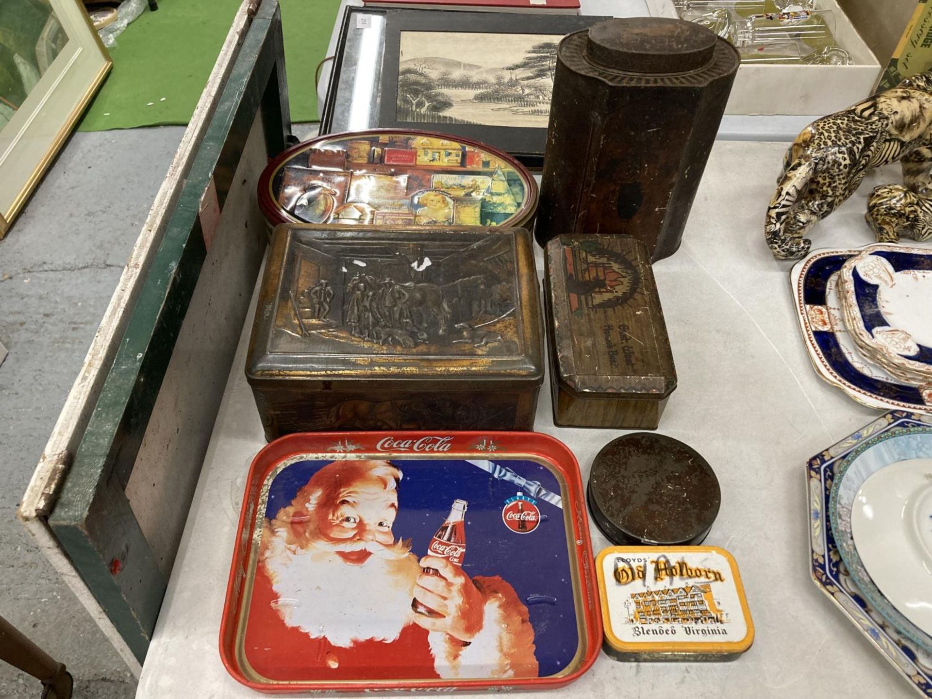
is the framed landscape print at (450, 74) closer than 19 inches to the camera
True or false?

False

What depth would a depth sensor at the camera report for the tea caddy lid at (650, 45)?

33.6 inches

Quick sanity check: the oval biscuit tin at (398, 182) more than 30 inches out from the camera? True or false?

True

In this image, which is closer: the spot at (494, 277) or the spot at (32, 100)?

The spot at (494, 277)

